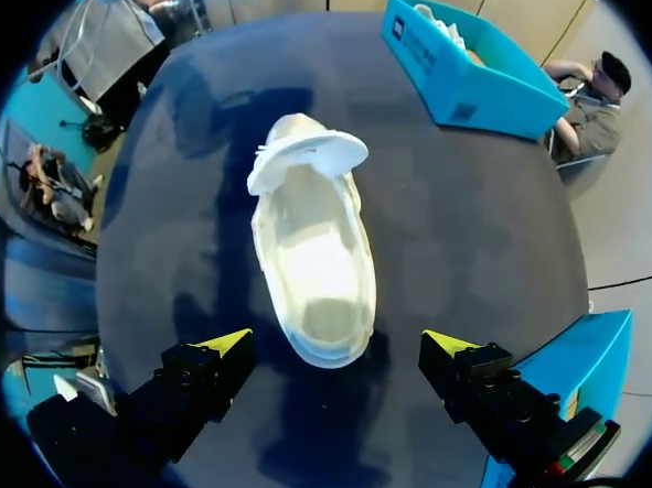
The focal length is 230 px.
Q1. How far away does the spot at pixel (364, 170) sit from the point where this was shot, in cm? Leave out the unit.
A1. 30.1

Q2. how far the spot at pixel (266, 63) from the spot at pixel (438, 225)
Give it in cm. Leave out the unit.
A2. 46.5

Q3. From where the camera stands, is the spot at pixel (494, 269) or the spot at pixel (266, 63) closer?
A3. spot at pixel (494, 269)

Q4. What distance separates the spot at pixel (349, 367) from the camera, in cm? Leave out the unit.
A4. 24.2

